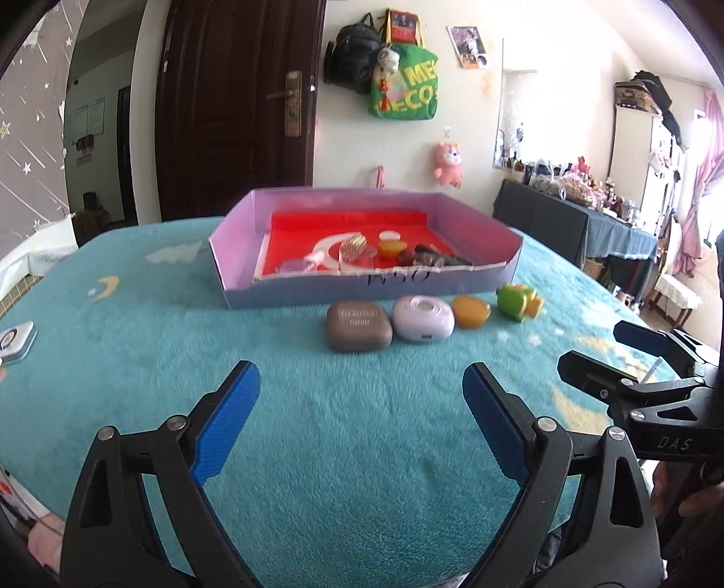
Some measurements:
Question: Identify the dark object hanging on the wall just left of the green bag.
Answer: It is a black backpack.

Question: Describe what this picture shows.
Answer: Black gripper jaws with blue pads reach over a teal, star-and-moon patterned surface holding a lilac box of small items and a row of little objects, with a door, hanging bags and a cluttered table behind.

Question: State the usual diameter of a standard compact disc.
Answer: 12 centimetres

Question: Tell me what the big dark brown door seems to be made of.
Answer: Wood, by the look of it

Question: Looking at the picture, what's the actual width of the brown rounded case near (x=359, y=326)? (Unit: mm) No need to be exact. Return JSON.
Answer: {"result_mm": 49}

